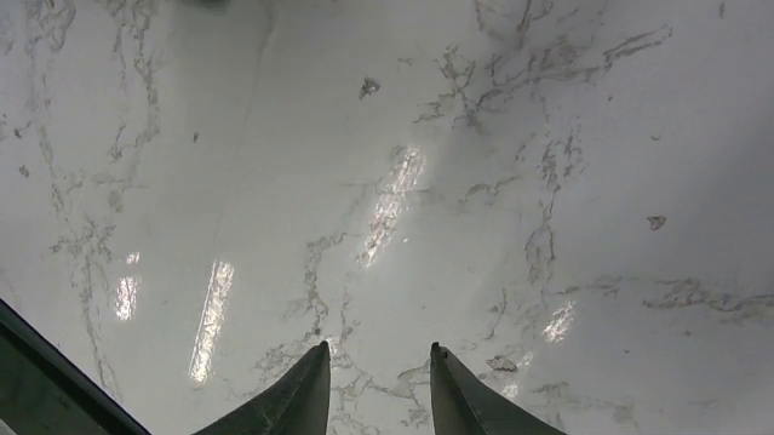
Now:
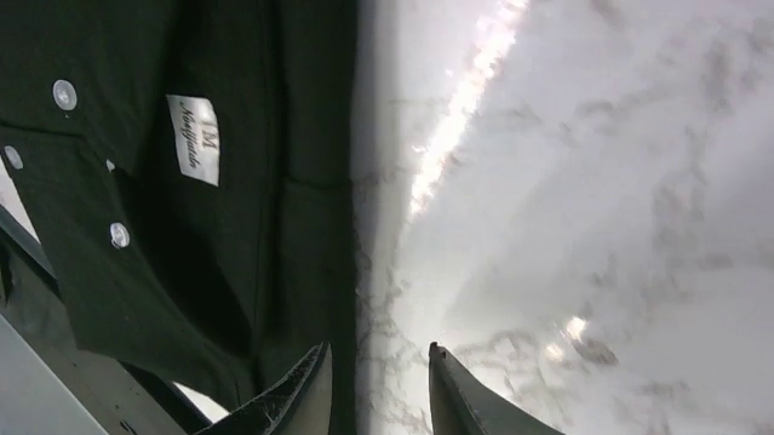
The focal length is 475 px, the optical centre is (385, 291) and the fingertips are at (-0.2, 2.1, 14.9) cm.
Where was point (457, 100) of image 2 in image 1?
[384, 183]
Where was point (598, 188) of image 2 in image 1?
[488, 243]
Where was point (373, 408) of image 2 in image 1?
[336, 433]
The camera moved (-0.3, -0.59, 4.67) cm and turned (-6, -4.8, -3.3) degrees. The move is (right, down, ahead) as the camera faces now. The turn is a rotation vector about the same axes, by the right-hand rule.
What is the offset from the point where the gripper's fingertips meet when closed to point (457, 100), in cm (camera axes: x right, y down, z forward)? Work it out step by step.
In image 1: (384, 183)
Lens distortion: small
With the camera's turn undone = (384, 183) rotated by (6, 4.8, 3.3) degrees = (432, 130)
Parallax in y = 130 - 100 = 30 px
Pixels from centre = 130 - 291 = -161 px
Depth = (focal length * move down - pixels from centre * move ahead) / parallax = (475 * (-0.59) - (-161) * 4.67) / 30 = (-280.25 - (-751.87)) / 30 = 471.62 / 30 = 15.7 cm
Right of the camera = (x - centre x) * depth / focal length = (457 - 385) * 15.7 / 475 = 2.4 cm
Down from the camera = (y - centre y) * depth / focal length = (100 - 291) * 15.7 / 475 = -6.3 cm
Offset = (right, down, depth) - fingertips = (2.4, -6.3, 15.7) - (-0.2, 2.1, 14.9) = (2.6, -8.4, 0.8) cm
Would the fingertips close on that exact spot? no
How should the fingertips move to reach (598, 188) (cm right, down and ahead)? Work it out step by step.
In image 1: (488, 243)
Lens distortion: small
With the camera's turn undone = (488, 243) rotated by (6, 4.8, 3.3) degrees = (537, 198)
Parallax in x = 537 - 598 = -61 px
Pixels from centre = 537 - 385 = 152 px
Depth = (focal length * move right - pixels from centre * move ahead) / parallax = (475 * (-0.3) - 152 * 4.67) / (-61) = (-142.5 - 709.84) / (-61) = -852.34 / (-61) = 14.0 cm
Right of the camera = (x - centre x) * depth / focal length = (598 - 385) * 14.0 / 475 = 6.3 cm
Down from the camera = (y - centre y) * depth / focal length = (188 - 291) * 14.0 / 475 = -3.0 cm
Offset = (right, down, depth) - fingertips = (6.3, -3.0, 14.0) - (-0.2, 2.1, 14.9) = (6.5, -5.1, -0.9) cm
Would the fingertips close on that exact spot? no
